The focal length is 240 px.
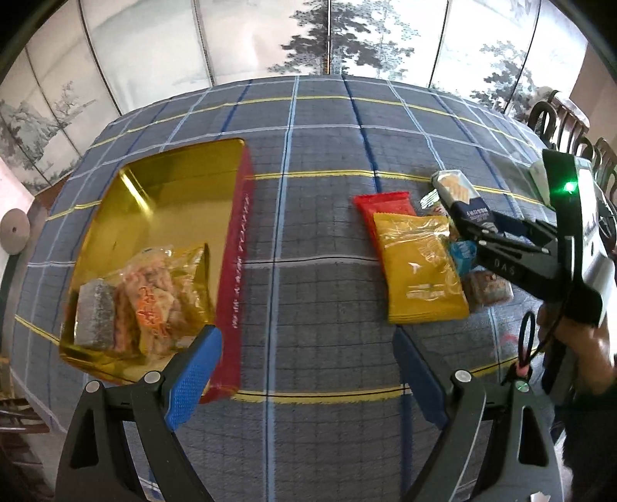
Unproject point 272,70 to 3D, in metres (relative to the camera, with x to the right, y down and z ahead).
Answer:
(-0.144, -0.780, 0.725)

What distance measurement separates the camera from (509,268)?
5.05 inches

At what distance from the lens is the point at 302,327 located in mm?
177

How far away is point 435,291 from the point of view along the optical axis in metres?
0.161

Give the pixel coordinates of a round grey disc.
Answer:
(14,230)

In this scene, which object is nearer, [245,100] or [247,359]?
[247,359]

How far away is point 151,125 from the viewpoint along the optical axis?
1.157ft

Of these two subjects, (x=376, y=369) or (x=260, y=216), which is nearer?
(x=376, y=369)

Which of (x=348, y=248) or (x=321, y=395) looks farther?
(x=348, y=248)

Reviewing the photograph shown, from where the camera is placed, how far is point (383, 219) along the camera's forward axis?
0.200 metres

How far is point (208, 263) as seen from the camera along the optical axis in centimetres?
20.4

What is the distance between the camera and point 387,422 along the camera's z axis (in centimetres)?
13.8

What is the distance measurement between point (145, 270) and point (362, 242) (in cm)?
18.6

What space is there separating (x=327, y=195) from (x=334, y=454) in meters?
0.232

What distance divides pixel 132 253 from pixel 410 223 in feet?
0.935

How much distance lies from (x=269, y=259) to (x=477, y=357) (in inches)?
8.14

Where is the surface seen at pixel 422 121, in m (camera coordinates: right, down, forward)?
(0.197, -0.242, 0.321)

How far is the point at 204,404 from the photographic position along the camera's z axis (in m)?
0.149
